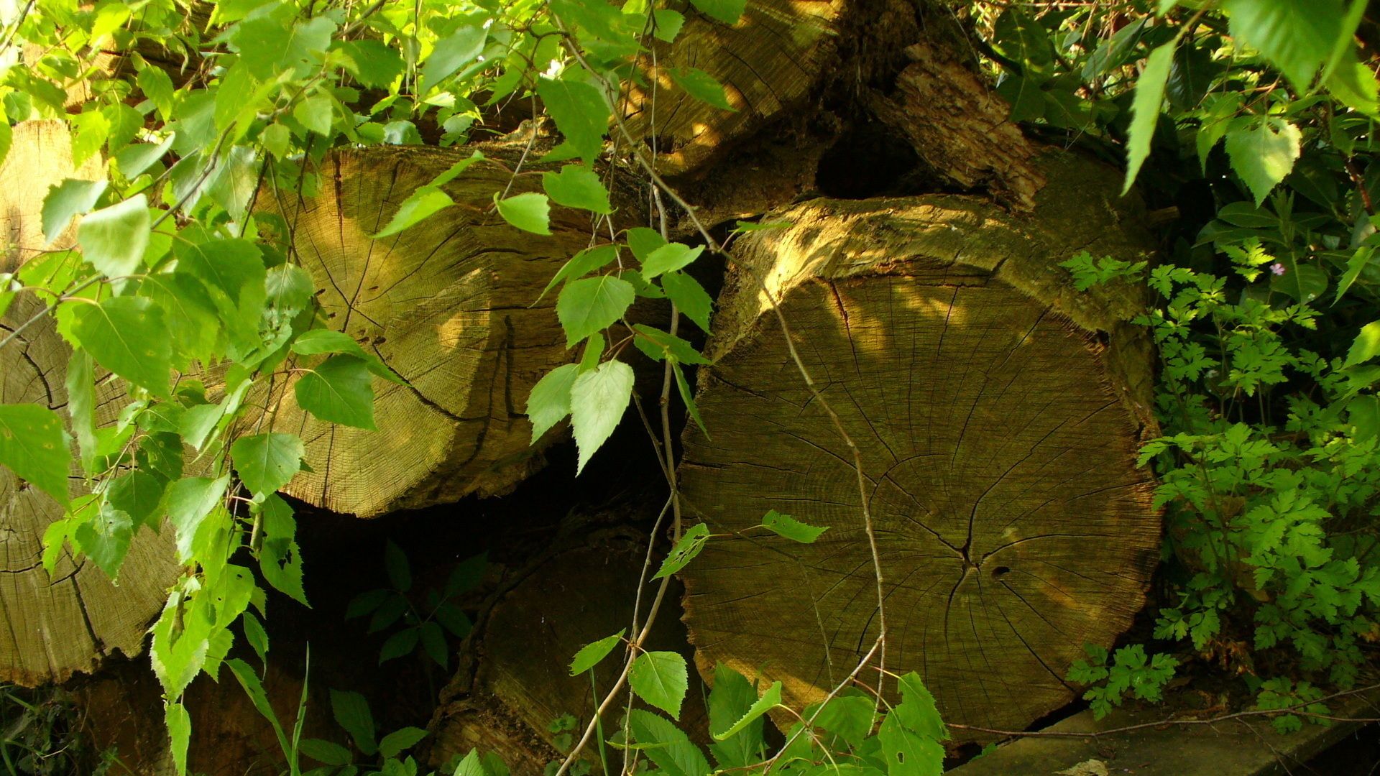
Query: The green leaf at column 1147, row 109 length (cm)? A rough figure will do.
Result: 5 centimeters
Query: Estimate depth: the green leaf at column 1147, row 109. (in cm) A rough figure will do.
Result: 43 centimeters
